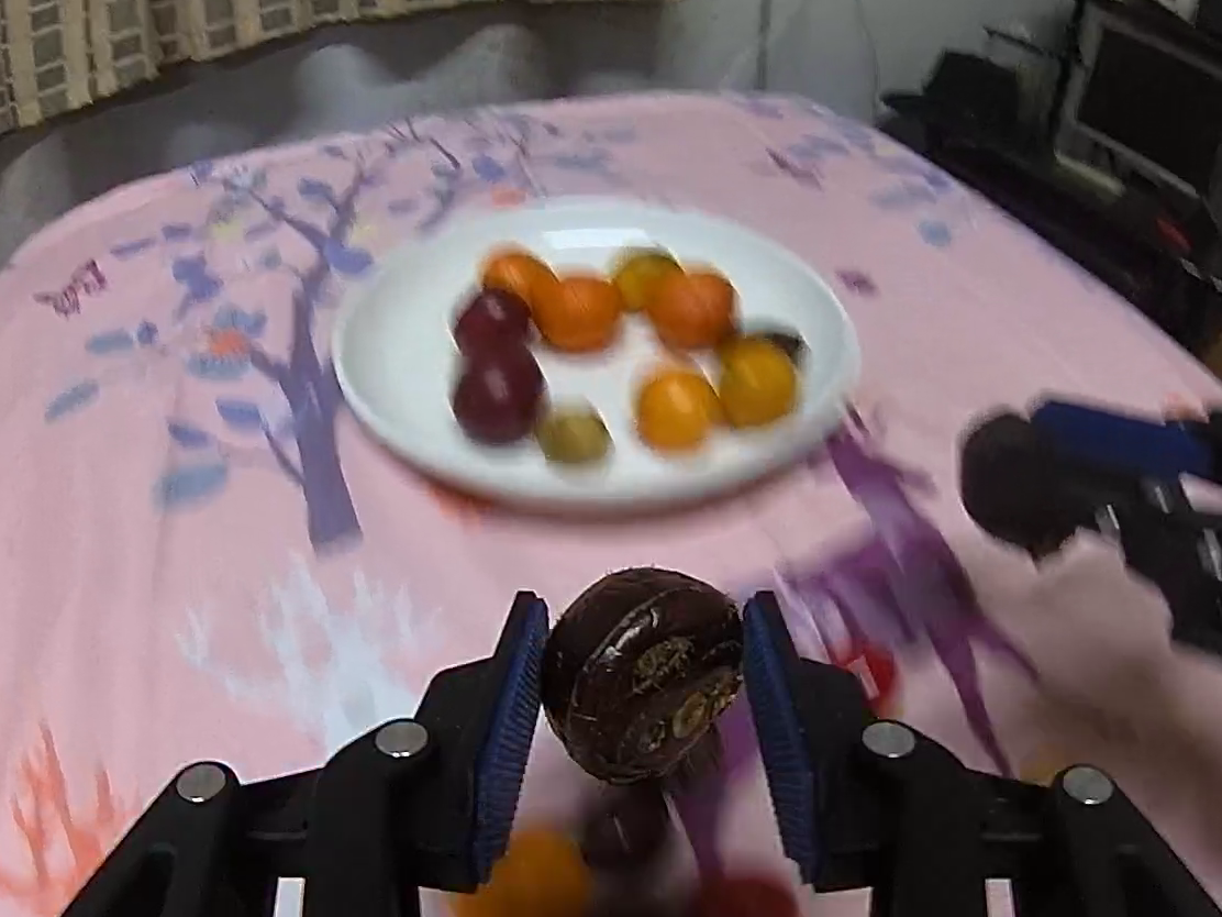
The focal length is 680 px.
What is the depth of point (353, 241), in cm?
41.7
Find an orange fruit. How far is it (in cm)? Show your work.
Position in the image: (690, 310)
Edge pixels: (646, 310), (735, 310)
Apparent span = 735 − 646 = 89 px
Real span ≈ 4.5 cm
Distance from the camera = focal length × real span / apparent span = 680 × 4.5 / 89 = 34.4 cm
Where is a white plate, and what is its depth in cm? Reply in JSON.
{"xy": [397, 361], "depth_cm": 31.8}
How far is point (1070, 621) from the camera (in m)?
0.24
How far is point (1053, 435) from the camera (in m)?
0.17
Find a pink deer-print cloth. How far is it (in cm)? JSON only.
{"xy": [141, 549], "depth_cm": 23.0}
